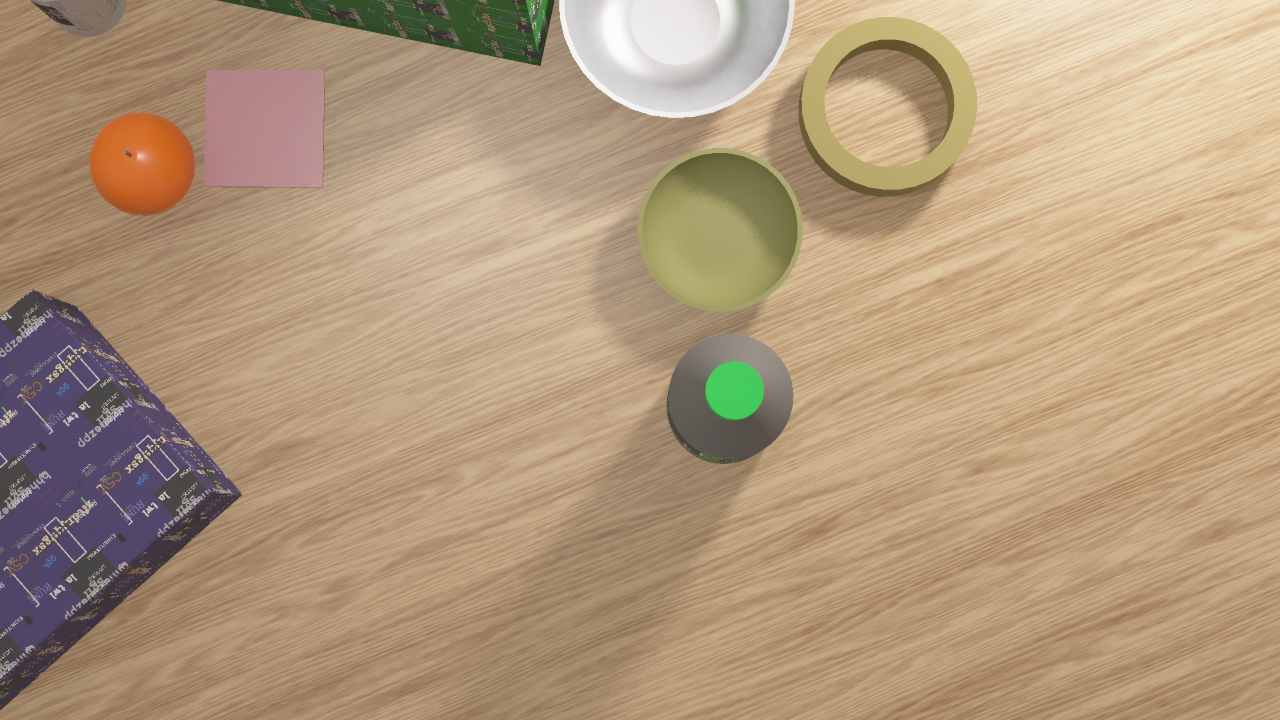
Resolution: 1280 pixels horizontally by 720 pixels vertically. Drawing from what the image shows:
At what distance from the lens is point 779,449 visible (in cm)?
111.5

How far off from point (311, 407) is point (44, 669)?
215 mm

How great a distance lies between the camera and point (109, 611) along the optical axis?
3.613 feet

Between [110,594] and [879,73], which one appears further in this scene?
[879,73]

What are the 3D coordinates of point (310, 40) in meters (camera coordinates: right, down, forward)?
(-0.197, -0.191, 1.137)

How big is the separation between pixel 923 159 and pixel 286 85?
380 millimetres

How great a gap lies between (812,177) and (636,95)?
0.116 metres

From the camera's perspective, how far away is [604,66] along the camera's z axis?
1.116 m

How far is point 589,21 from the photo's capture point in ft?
3.674

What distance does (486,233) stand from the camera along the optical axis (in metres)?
1.126

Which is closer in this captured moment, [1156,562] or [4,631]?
[4,631]

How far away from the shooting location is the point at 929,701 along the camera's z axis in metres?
1.102

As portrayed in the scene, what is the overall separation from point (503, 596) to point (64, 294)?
1.036ft

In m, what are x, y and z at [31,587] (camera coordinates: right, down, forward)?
(-0.329, 0.123, 1.024)

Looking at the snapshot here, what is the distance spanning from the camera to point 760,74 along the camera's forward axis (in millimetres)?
1093

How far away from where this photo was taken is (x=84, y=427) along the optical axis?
3.384ft
